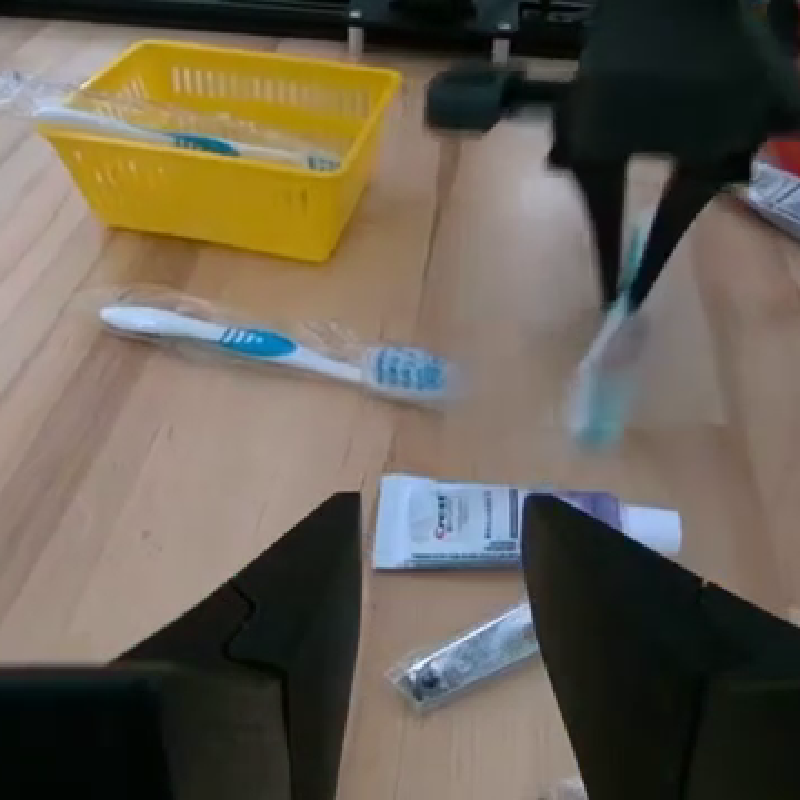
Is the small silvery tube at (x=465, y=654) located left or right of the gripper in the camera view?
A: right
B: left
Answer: A: right
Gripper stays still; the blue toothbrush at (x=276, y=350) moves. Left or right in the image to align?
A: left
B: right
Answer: B: right
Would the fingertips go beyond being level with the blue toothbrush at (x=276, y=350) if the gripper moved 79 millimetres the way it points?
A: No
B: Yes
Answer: A: No
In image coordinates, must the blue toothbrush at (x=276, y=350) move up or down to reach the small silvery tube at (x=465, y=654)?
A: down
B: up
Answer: A: down
